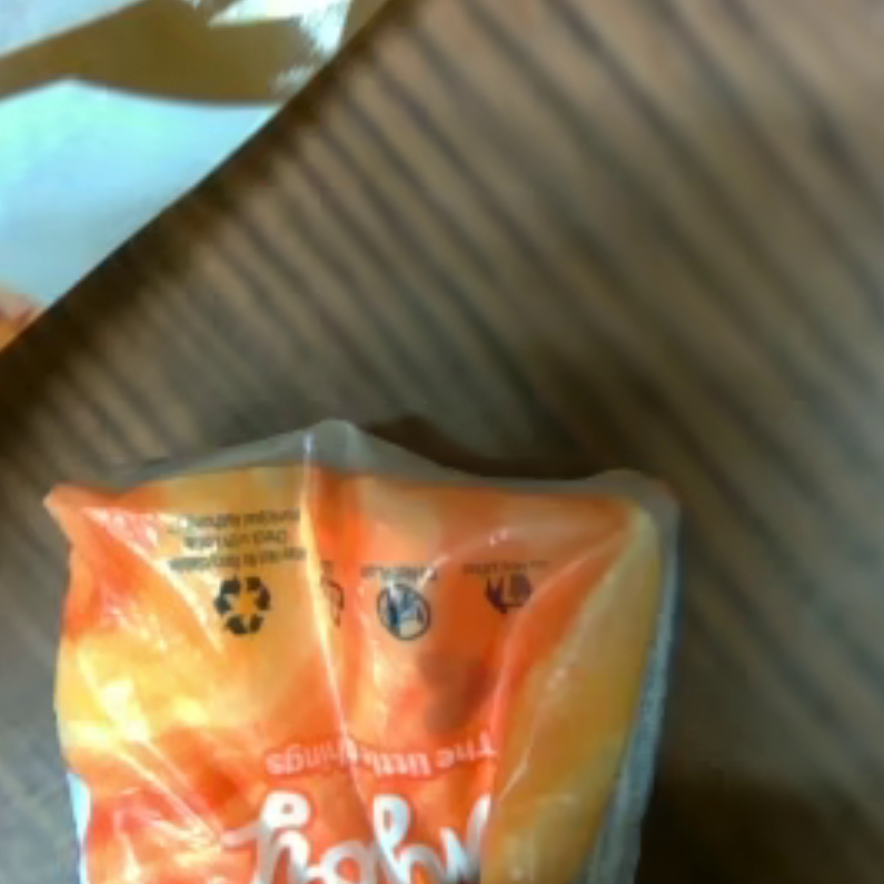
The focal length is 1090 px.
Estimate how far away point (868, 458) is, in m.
0.100
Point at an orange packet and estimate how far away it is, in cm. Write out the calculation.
Location: (351, 775)
Opposite edges: (75, 808), (648, 781)
Size in the image = √((648 - 75)² + (808 - 781)²) = 574 px
Physical size ≈ 4.9 cm
Depth = focal length · physical size / size in the image = 1090 · 4.9 / 574 = 9.3 cm
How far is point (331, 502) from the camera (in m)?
0.084
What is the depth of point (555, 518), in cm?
8.0
